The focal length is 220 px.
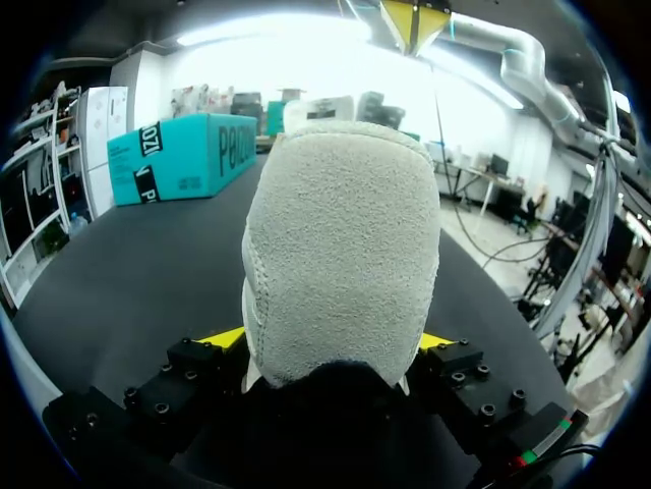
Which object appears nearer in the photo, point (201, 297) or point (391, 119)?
point (201, 297)

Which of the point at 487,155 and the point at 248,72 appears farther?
the point at 487,155

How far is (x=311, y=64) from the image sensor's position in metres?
2.138

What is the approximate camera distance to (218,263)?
193 millimetres

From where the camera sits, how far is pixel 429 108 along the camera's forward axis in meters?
2.487

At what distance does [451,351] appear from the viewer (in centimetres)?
6.6

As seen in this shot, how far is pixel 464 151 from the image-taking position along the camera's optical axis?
2841 millimetres

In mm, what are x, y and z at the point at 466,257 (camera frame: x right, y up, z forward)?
(196, -11, 253)

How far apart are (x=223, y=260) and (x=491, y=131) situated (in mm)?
4576

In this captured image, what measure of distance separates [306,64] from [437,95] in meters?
2.054

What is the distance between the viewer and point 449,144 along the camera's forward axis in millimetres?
2769

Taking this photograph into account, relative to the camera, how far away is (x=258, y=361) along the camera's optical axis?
0.220ft

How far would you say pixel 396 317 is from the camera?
0.061 m

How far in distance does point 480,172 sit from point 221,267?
4.007 metres

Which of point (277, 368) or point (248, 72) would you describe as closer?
point (277, 368)

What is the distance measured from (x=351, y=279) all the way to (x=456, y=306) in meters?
0.165

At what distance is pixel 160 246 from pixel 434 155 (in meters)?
3.311

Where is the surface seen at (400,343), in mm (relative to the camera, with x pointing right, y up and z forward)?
(24, -31, 63)

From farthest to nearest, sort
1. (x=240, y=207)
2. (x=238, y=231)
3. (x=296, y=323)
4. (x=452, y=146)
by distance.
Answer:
(x=452, y=146) → (x=240, y=207) → (x=238, y=231) → (x=296, y=323)

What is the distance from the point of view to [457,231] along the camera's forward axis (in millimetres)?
2215

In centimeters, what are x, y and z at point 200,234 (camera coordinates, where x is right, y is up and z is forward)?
(-15.6, 1.8, 23.6)

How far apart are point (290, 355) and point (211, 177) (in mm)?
370

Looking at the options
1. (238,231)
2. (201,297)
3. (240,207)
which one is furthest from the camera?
(240,207)
